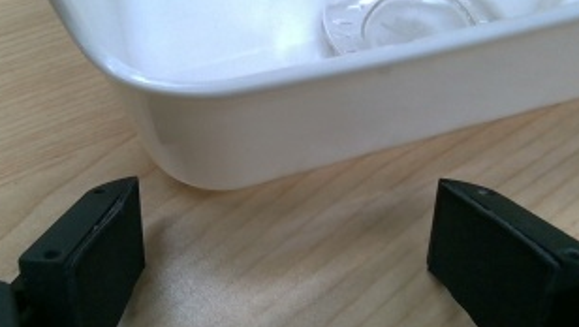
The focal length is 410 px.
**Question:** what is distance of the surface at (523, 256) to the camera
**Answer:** 6.9 cm

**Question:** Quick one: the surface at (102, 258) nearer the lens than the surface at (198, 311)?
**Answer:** yes

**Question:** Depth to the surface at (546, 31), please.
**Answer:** 8.0 cm

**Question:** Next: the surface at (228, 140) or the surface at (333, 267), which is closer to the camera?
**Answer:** the surface at (228, 140)

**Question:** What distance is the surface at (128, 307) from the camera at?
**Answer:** 9.4 cm

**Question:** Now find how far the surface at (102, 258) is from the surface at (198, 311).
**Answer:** 3.5 cm

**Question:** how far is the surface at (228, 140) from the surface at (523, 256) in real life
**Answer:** 5.5 cm

